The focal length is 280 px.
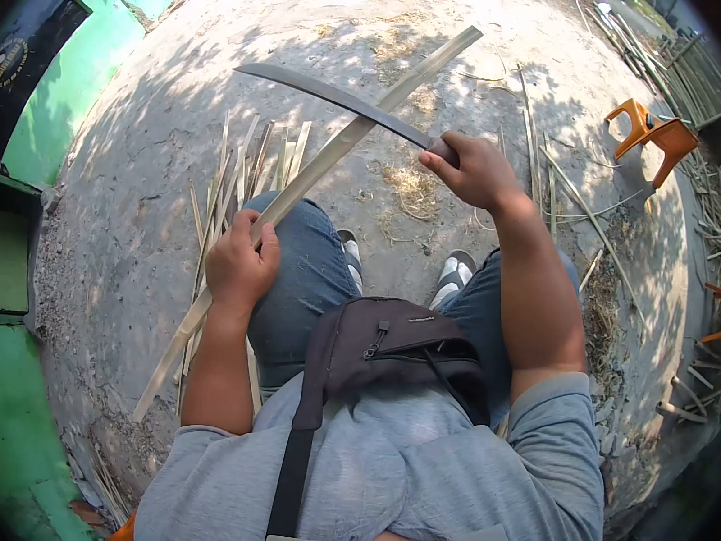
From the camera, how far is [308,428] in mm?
201

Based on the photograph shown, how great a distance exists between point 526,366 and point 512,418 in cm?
6.7

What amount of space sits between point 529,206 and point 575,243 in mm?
670

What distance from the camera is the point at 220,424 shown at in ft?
0.87

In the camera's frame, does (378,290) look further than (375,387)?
Yes

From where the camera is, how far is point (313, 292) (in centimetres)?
37.6

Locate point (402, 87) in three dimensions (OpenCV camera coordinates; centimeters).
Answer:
(5.6, -24.5, 30.9)

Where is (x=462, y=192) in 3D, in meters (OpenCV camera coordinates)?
(0.127, -0.097, 0.320)

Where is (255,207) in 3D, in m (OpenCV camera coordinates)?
(-0.152, -0.092, 0.376)

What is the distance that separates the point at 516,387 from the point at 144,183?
1.25 metres

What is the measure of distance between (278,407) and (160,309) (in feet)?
2.24

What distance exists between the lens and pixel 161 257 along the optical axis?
2.463 feet

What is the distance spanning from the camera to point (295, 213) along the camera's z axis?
1.200ft

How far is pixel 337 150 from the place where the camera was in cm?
33.0

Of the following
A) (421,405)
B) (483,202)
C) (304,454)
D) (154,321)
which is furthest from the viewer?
(154,321)

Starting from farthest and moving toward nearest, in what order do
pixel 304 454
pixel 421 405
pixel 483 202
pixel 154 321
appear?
pixel 154 321 > pixel 483 202 > pixel 421 405 > pixel 304 454

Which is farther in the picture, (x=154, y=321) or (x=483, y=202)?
(x=154, y=321)

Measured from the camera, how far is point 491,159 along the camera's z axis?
29.7 centimetres

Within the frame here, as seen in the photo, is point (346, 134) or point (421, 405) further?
point (346, 134)

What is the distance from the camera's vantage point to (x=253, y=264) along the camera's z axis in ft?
1.02

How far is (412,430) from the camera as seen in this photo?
0.842ft

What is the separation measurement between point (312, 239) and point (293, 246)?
0.103 feet

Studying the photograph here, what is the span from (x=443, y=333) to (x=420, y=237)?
0.48m
